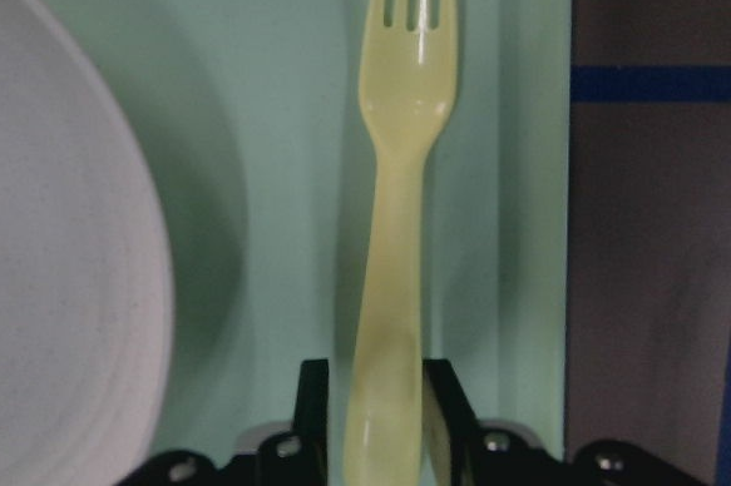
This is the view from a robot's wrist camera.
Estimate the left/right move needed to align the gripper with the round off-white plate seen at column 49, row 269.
left by 89 millimetres
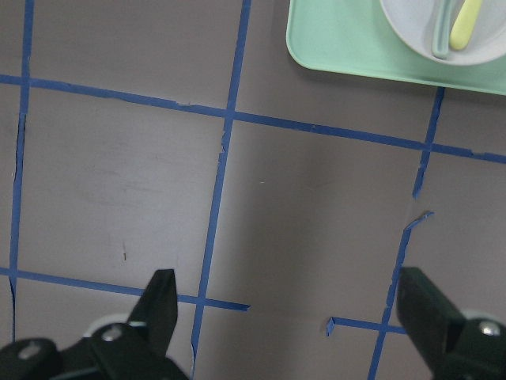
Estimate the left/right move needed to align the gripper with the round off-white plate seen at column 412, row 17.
right by 153 millimetres
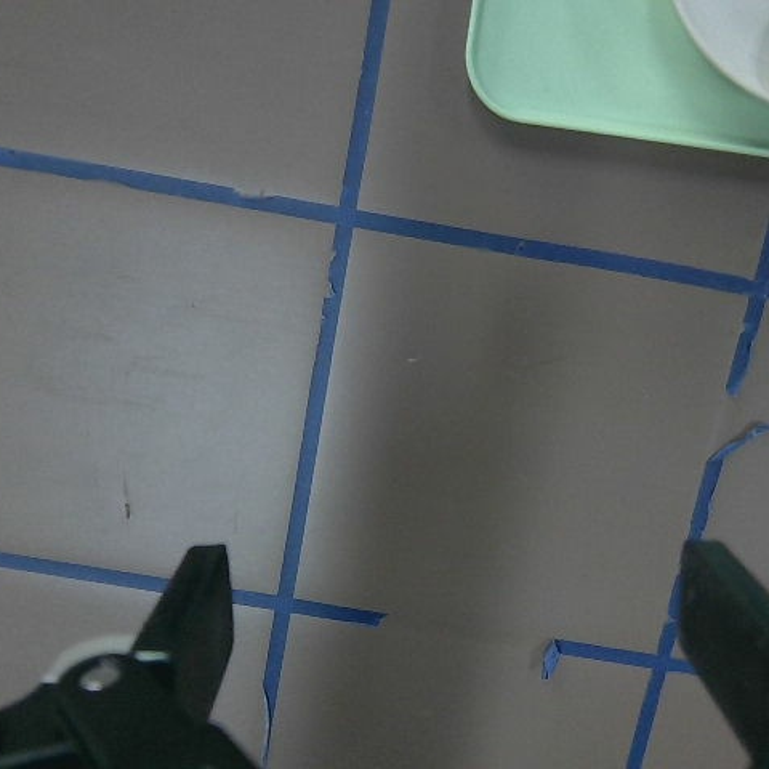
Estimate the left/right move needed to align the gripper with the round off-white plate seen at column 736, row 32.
right by 162 millimetres
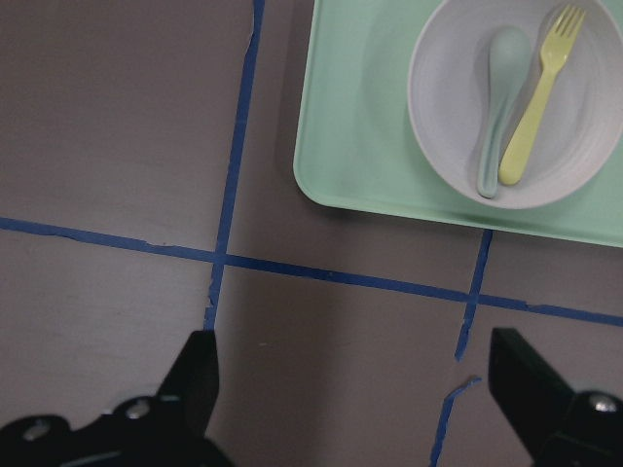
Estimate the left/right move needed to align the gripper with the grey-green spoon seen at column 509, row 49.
right by 143 millimetres
